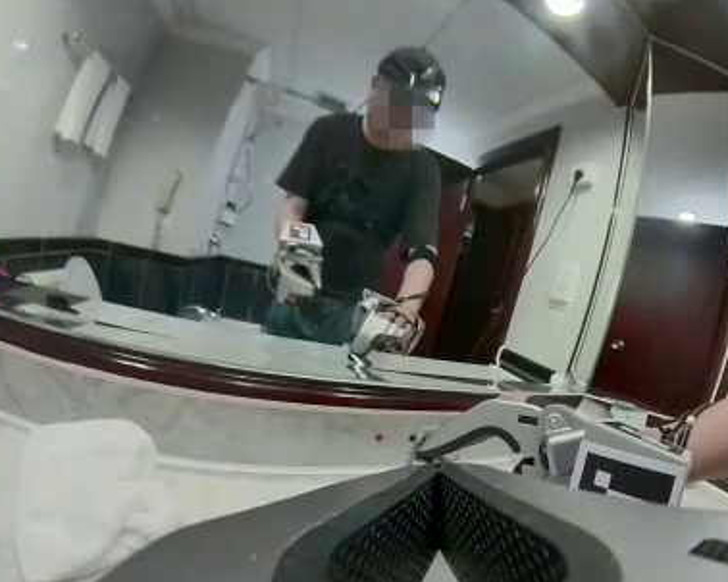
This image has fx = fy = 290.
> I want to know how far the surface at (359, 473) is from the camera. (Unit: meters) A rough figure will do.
0.36 m
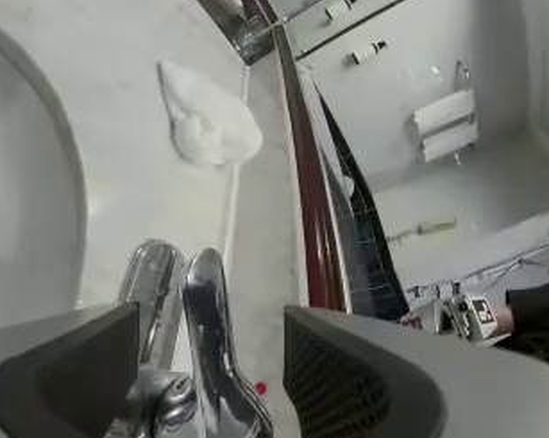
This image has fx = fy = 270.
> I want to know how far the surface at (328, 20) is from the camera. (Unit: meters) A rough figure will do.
1.06 m
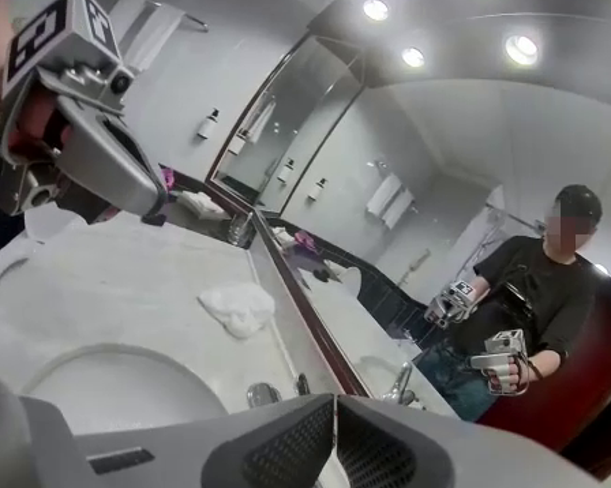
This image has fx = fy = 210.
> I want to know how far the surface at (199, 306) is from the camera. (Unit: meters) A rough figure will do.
0.44 m
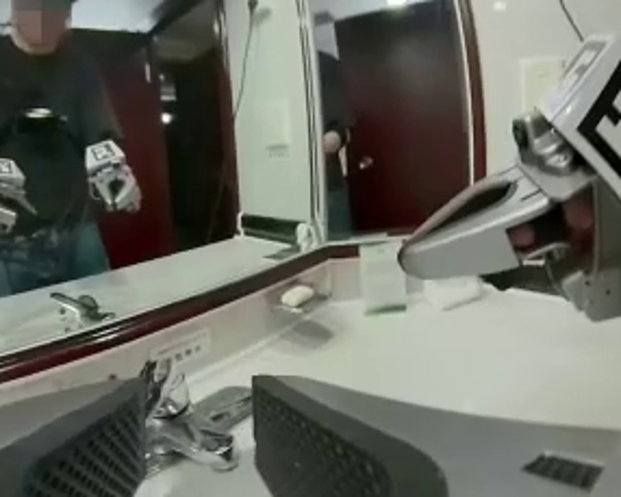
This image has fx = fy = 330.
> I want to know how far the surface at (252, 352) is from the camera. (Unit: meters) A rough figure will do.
0.54 m
